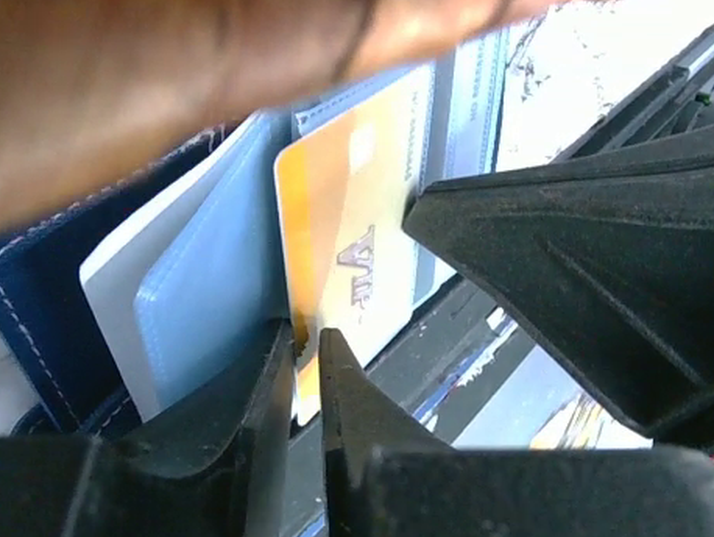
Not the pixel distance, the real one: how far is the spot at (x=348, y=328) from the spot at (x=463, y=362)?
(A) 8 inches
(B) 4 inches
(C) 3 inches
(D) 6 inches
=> (D) 6 inches
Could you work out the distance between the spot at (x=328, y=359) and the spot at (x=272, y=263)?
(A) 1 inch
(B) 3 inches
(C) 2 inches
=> (A) 1 inch
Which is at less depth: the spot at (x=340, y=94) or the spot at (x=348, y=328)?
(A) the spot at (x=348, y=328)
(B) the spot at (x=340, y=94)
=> (B) the spot at (x=340, y=94)
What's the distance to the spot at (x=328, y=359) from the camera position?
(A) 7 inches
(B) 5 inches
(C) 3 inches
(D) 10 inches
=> (B) 5 inches
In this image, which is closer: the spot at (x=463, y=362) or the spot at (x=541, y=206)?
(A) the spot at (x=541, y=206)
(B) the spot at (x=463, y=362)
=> (A) the spot at (x=541, y=206)
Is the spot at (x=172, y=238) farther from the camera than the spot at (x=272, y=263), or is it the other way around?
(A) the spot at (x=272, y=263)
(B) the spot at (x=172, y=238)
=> (A) the spot at (x=272, y=263)
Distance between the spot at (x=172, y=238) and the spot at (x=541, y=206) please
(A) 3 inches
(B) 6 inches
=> (A) 3 inches
